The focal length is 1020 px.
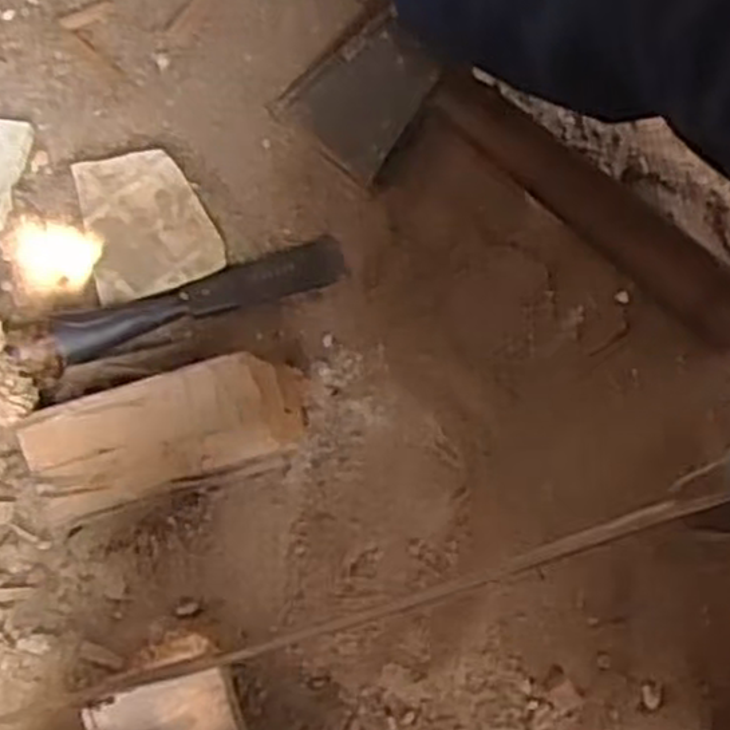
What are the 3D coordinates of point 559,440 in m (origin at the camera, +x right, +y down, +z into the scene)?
(0.099, 0.038, 0.517)

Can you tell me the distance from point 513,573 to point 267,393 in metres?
0.152

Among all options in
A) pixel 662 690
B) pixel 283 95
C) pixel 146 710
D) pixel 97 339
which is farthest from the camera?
pixel 283 95

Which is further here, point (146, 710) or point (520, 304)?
point (520, 304)

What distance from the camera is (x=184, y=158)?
58.0 cm

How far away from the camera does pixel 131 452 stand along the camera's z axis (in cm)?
50.7

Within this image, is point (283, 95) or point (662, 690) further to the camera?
point (283, 95)

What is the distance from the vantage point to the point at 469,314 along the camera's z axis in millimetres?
553

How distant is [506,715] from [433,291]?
22.4 cm

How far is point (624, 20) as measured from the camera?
1.243ft

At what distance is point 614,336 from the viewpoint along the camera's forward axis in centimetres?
53.2

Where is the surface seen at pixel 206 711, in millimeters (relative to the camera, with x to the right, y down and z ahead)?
(-63, 138, 403)

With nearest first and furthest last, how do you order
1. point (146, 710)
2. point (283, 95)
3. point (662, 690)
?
point (146, 710)
point (662, 690)
point (283, 95)

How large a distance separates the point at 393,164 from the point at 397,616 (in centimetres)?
24.5

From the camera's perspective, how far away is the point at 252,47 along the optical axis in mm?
598

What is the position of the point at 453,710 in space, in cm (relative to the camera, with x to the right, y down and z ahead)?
(4.2, 16.5, 48.3)

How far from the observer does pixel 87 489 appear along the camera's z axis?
1.671ft

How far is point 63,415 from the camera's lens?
498mm

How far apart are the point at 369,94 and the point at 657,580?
0.992 feet

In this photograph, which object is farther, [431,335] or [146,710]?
[431,335]

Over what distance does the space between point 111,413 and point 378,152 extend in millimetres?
204

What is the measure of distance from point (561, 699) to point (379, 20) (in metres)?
0.373

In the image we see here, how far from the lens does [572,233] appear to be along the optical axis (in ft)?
1.814
